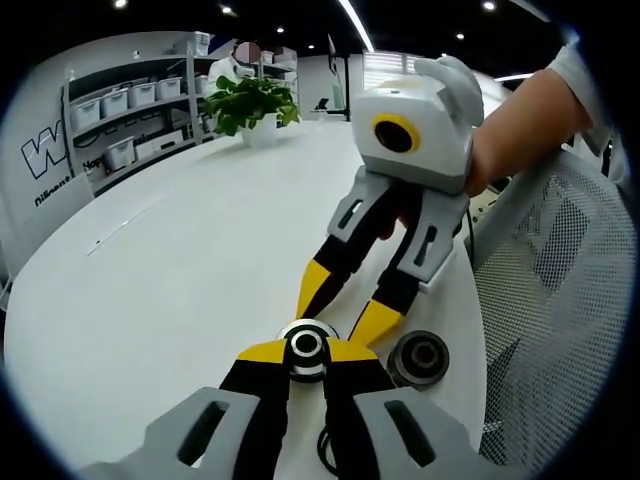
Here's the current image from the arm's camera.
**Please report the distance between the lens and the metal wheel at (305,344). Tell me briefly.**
The depth of the metal wheel at (305,344) is 0.125 metres.

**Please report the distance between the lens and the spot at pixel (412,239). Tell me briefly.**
The depth of the spot at pixel (412,239) is 0.119 metres.

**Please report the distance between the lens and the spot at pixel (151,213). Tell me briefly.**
The depth of the spot at pixel (151,213) is 0.327 metres.

